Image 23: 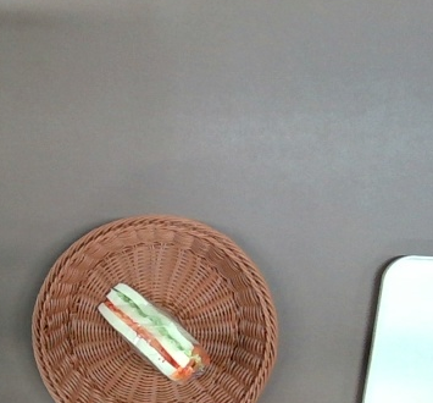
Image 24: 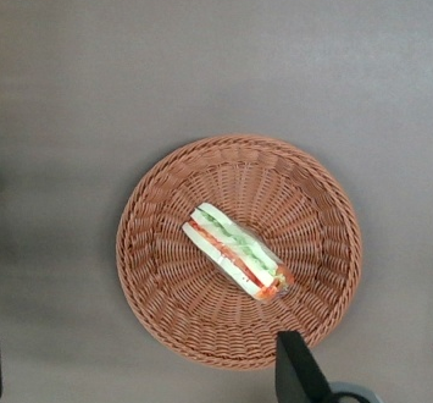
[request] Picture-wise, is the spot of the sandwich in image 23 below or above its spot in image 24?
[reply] below
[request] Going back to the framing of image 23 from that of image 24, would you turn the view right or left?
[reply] right
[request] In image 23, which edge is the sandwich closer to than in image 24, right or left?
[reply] left
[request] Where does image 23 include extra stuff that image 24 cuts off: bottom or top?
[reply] top
